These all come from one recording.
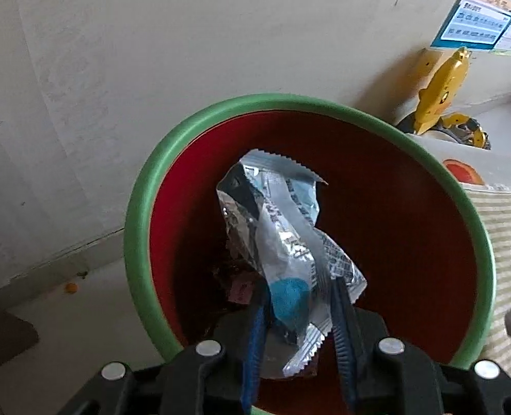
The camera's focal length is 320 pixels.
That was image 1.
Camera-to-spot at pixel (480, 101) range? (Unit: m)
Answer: 1.056m
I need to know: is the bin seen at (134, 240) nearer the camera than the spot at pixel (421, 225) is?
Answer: yep
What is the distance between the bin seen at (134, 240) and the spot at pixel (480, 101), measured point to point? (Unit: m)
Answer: 1.437m
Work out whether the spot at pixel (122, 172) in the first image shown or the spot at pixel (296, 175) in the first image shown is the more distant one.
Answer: the spot at pixel (122, 172) in the first image shown
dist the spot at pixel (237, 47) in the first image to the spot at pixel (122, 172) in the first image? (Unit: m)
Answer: 0.246m
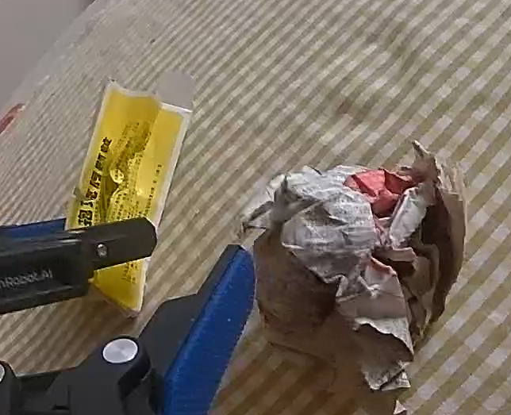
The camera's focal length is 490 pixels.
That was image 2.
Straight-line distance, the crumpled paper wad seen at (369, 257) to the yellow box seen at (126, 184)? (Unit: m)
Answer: 0.144m
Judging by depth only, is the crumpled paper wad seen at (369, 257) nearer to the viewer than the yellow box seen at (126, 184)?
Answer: yep
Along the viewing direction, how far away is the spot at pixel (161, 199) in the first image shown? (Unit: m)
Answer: 0.190m
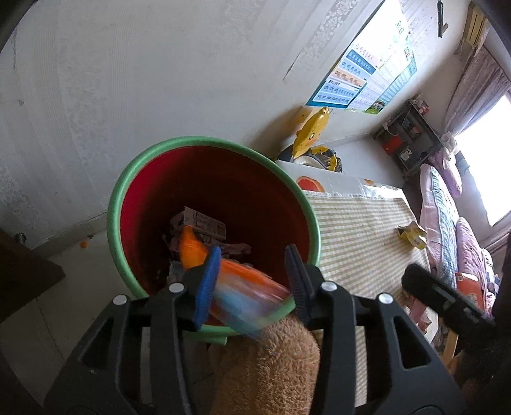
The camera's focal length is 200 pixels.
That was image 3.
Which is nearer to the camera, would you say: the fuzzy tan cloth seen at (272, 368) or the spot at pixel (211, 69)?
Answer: the fuzzy tan cloth seen at (272, 368)
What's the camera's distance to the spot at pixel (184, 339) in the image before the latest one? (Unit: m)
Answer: 0.090m
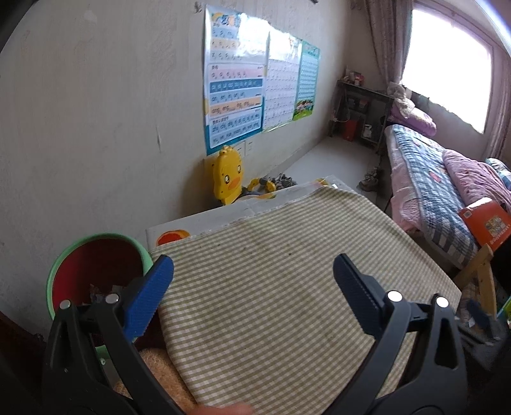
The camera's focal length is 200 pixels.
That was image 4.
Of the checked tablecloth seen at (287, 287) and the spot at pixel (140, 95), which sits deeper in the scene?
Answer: the spot at pixel (140, 95)
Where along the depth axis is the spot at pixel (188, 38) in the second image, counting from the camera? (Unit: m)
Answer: 0.328m
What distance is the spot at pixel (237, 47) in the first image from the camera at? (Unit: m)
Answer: 0.373m
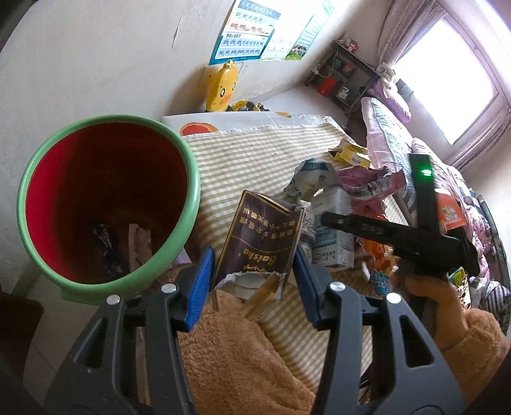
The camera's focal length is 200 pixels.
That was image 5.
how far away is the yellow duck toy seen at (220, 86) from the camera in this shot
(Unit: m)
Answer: 0.609m
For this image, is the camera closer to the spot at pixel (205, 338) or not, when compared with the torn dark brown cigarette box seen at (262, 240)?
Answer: nope
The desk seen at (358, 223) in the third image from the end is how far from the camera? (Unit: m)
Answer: 0.348m
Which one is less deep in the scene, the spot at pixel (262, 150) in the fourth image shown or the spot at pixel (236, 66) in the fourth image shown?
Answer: the spot at pixel (236, 66) in the fourth image shown
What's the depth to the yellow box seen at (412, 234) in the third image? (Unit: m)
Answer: 0.371m
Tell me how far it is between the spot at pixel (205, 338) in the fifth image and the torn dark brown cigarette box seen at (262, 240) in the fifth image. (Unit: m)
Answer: 0.111m
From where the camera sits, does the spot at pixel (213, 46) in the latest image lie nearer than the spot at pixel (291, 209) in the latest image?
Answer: nope
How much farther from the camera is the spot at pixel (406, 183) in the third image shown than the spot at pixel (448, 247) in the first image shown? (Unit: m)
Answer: 1.587m
